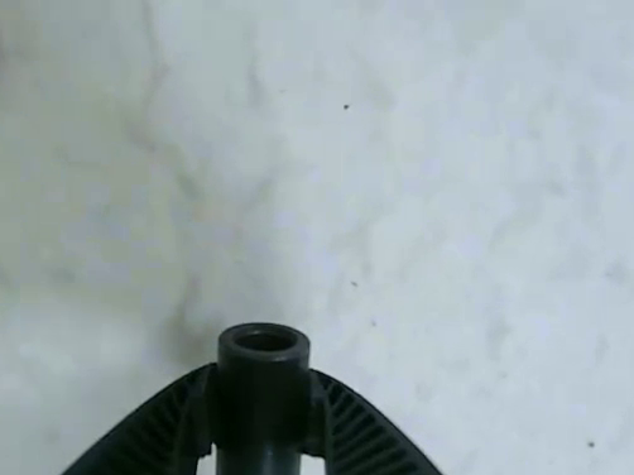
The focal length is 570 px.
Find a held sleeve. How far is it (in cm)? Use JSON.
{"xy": [264, 428], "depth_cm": 11.6}
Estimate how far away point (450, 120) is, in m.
0.127
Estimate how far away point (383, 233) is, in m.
0.133
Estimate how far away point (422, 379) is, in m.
0.144
